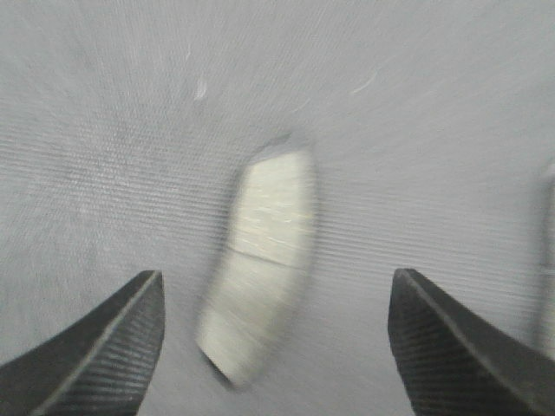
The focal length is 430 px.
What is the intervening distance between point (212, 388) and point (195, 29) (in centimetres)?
17.8

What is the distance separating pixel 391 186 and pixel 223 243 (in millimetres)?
88

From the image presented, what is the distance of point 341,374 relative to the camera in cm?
21.4

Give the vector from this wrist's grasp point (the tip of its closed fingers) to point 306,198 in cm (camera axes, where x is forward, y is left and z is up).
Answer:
(9.1, -1.4, 2.8)

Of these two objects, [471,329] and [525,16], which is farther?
[525,16]

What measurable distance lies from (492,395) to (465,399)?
0.01 metres

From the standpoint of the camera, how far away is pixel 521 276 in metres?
0.21

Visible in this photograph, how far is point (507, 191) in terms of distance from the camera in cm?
21.2

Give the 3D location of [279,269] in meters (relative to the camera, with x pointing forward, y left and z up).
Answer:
(0.213, -0.001, -0.037)

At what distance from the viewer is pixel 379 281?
0.699 feet

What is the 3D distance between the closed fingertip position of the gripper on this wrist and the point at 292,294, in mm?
95

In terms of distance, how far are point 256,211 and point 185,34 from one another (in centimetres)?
9.5

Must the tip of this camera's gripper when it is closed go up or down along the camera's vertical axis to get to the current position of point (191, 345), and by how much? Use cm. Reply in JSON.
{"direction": "down", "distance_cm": 4.5}

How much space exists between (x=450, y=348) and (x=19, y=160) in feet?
0.70

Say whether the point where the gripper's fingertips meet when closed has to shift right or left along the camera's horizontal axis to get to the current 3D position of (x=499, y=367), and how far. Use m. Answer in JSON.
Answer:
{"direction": "right", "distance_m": 0.037}

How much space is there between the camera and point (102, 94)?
214 mm

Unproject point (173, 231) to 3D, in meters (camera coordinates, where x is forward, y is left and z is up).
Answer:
(0.214, 0.052, -0.019)

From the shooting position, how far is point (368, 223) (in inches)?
8.38

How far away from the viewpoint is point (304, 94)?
0.21 m

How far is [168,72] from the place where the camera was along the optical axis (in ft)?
0.70

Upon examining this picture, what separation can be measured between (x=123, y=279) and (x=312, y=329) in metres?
0.10

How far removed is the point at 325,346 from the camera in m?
0.21

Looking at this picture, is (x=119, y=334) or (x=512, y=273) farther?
(x=512, y=273)

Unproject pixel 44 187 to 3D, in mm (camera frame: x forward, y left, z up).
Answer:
(215, 116, 4)

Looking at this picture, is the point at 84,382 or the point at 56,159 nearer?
the point at 84,382
